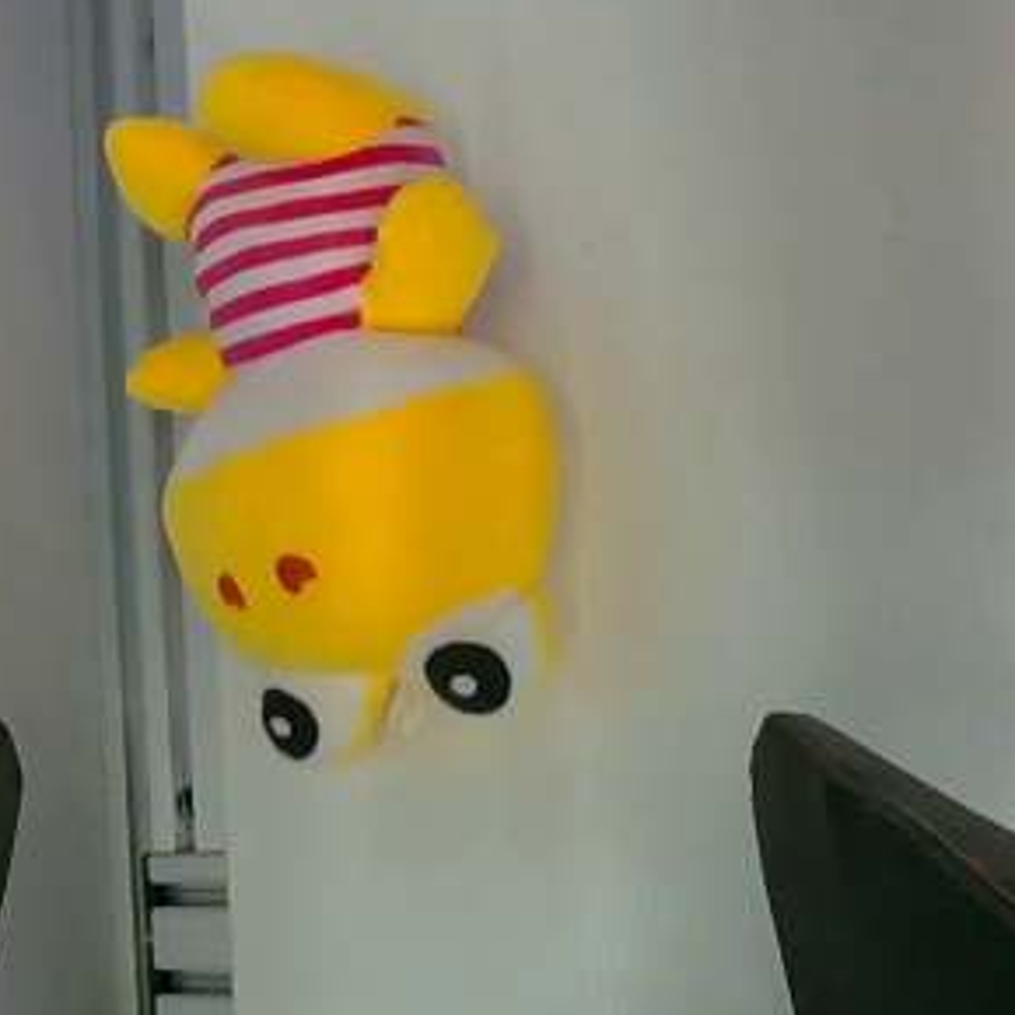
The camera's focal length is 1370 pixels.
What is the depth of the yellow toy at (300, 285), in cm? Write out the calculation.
Real size: about 17.0 cm
Edges: (233, 65), (421, 681)
Size in the image = sqrt((421 - 233)^2 + (681 - 65)^2) = 644 px
Distance from the camera = focal length * real size / size in the image = 1370 * 17.0 / 644 = 36.2 cm
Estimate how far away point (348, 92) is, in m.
0.37
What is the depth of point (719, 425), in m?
0.39
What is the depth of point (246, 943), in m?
0.44
